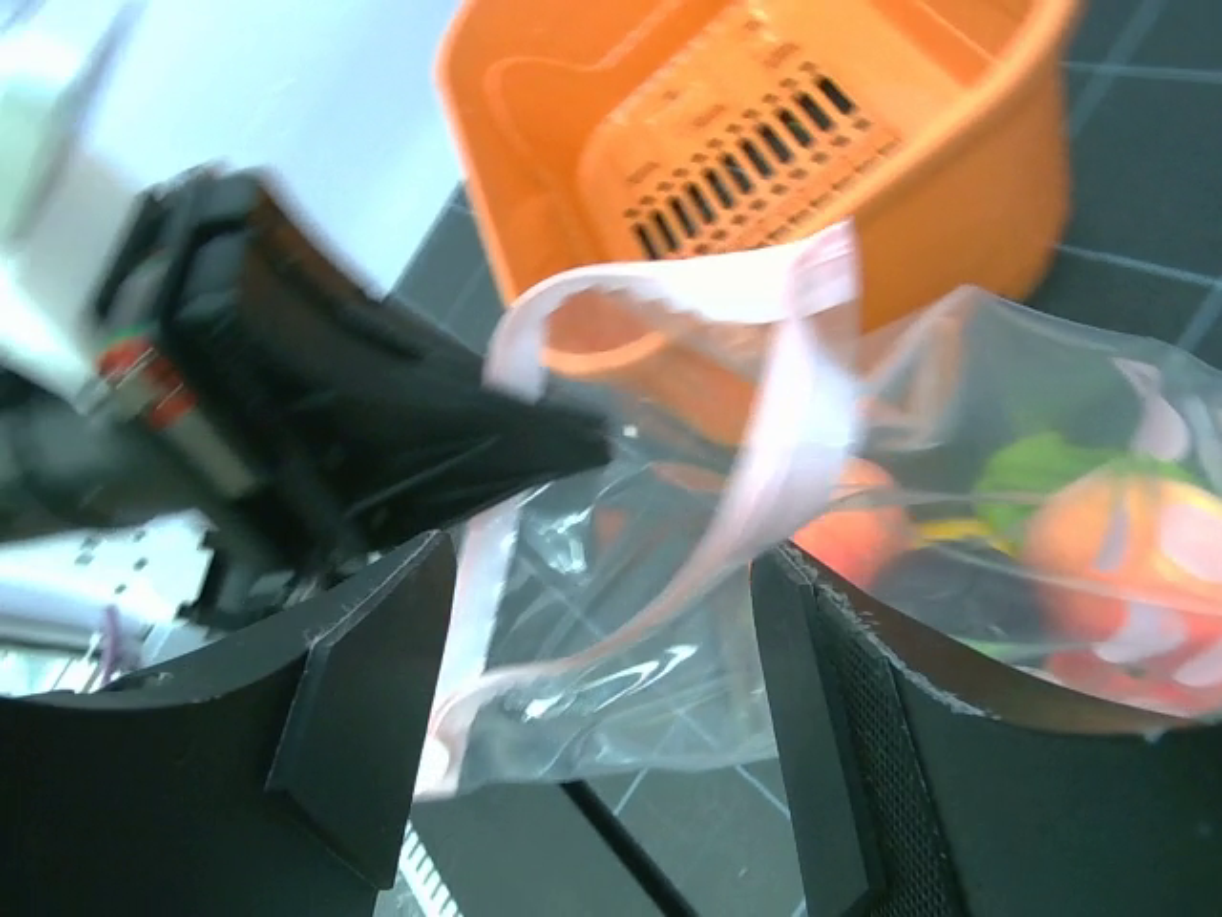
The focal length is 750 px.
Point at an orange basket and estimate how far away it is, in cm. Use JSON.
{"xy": [631, 128], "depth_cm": 59.6}
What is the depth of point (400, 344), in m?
0.20
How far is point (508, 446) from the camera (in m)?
0.22
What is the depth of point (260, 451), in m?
0.17
